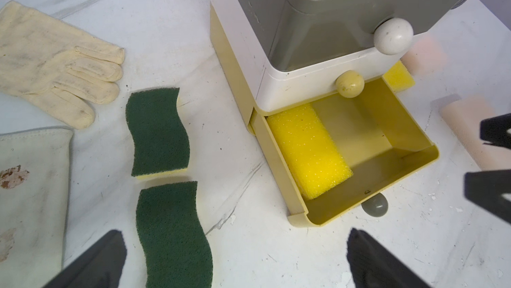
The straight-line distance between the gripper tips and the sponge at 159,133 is 23.1 centimetres.
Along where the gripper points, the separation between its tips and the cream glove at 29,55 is 28.6 centimetres.
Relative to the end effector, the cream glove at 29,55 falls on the left.
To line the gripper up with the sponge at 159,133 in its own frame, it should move 10.3 centimetres left and 7.1 centimetres down.
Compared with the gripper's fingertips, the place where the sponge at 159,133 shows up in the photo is higher.
